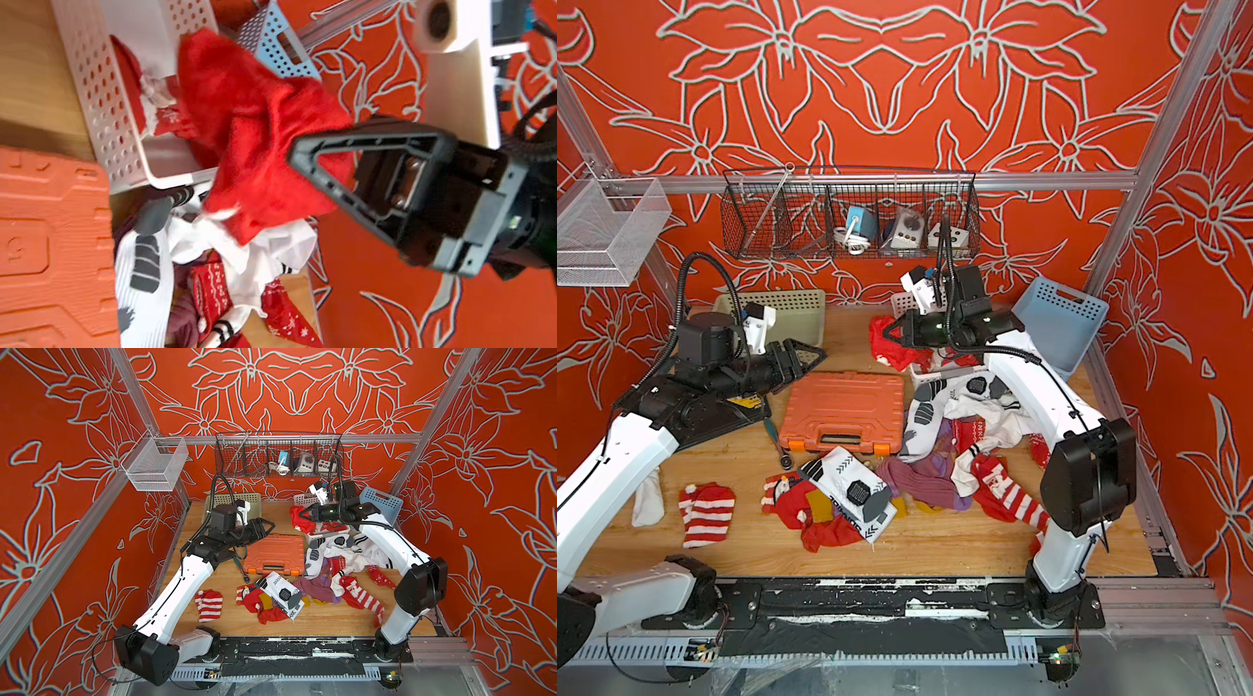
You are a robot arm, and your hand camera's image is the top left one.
Depth order question: does pixel 384,204 come after the white perforated plastic basket near 77,4 going away from the camera? True or false?

false

Depth order question: does the red fuzzy sock near 249,123 come after pixel 4,8 going away from the camera? True or false?

false

Depth order question: does pixel 86,189 come after pixel 499,147 going away from the camera? True or false?

true

Depth order question: does pixel 268,260 come after pixel 182,178 going away from the camera? True or false?

true

camera to pixel 93,10 distance pls
Use cm. Reply in plain English.

Maybe 36.8 cm.

